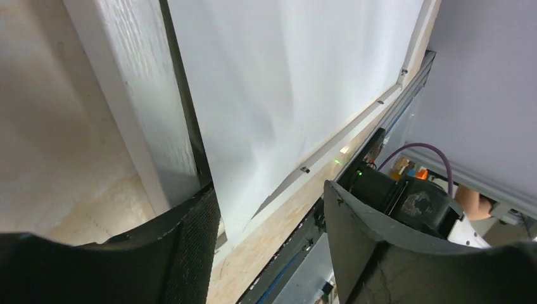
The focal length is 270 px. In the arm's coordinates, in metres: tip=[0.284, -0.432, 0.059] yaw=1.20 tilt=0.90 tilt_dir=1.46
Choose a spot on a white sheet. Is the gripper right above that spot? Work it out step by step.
White sheet: pixel (291, 61)
Going straight down, the gripper lands at: (240, 167)
Offset right in the picture ≈ 0.052 m
Offset up in the picture ≈ 0.048 m
Picture right, in the arm's axes = (cos(yaw), sin(yaw)) = (cos(1.20), sin(1.20)) = (0.362, 0.932)
Picture up, in the arm's axes = (-sin(yaw), cos(yaw)) = (-0.932, 0.362)
Move = offset right · picture right + offset up · picture up = 0.052 · (0.362, 0.932) + 0.048 · (-0.932, 0.362) = (-0.026, 0.066) m
Target = tip + move = (0.284, -0.432) + (-0.026, 0.066) = (0.258, -0.366) m
Distance to move = √((-0.026)² + 0.066²) = 0.071 m
Lined up (within 0.02 m)? 0.071 ≥ 0.02, so no
